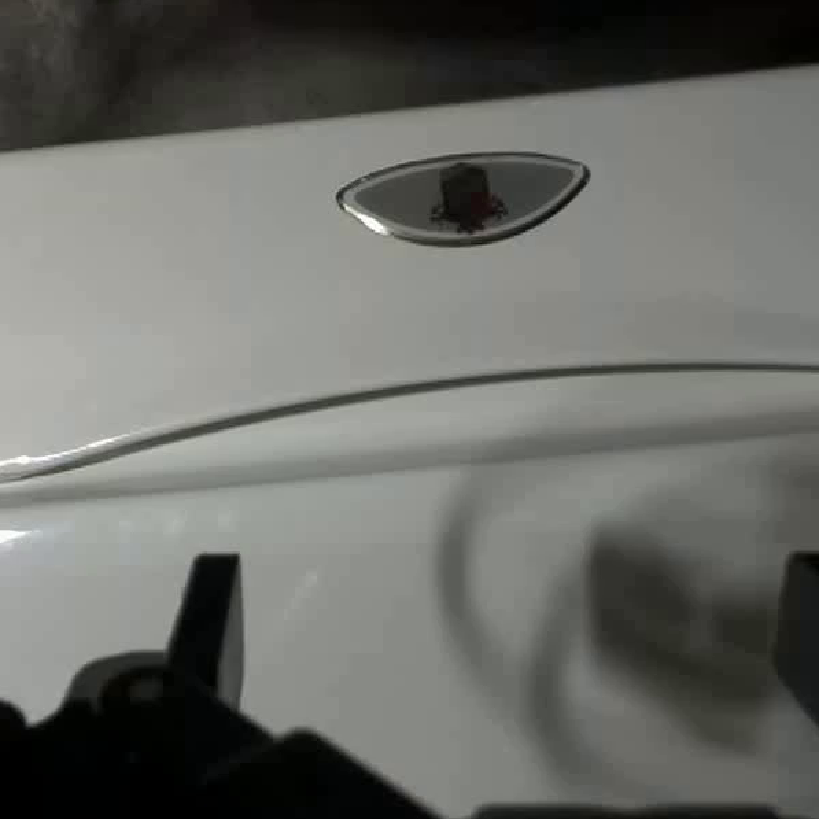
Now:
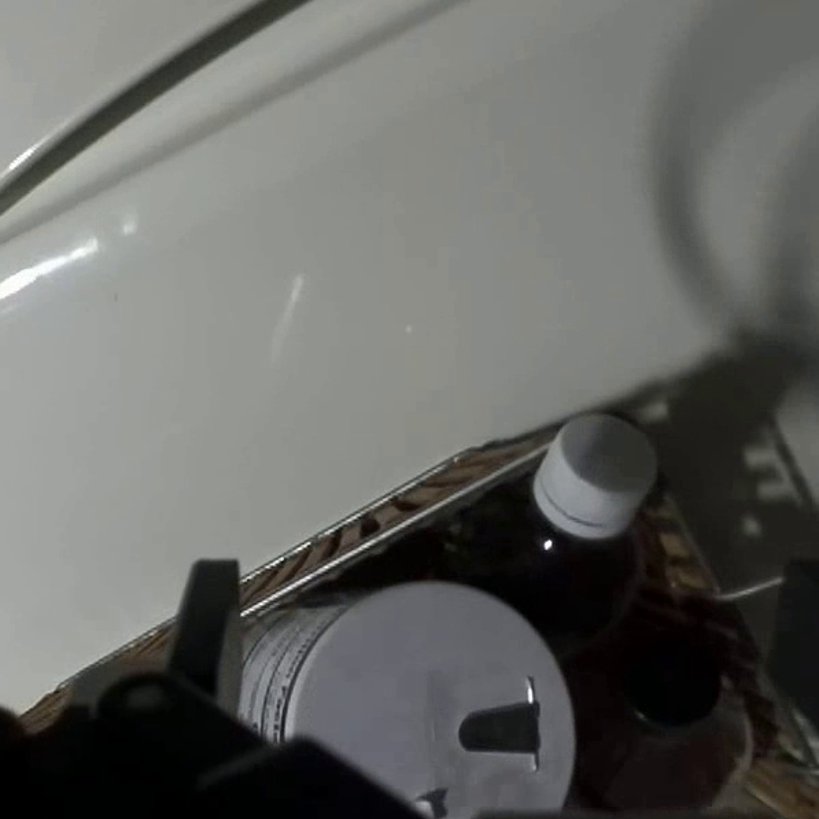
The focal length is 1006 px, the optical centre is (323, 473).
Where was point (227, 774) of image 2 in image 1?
on the gripper
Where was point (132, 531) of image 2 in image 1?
hidden
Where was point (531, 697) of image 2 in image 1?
out of view
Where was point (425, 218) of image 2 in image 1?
[496, 619]
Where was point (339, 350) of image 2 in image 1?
[369, 706]
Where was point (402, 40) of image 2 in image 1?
[534, 463]
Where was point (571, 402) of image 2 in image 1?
out of view
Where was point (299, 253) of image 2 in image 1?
[368, 607]
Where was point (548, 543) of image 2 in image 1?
out of view
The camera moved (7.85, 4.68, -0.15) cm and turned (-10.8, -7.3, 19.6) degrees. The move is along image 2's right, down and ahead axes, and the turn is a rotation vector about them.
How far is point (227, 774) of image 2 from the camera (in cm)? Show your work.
In image 1: it moves with the camera, so can't triangulate
Estimated depth: about 9.5 cm
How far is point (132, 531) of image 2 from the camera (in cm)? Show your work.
In image 1: hidden, so can't triangulate
Estimated depth: about 43.4 cm
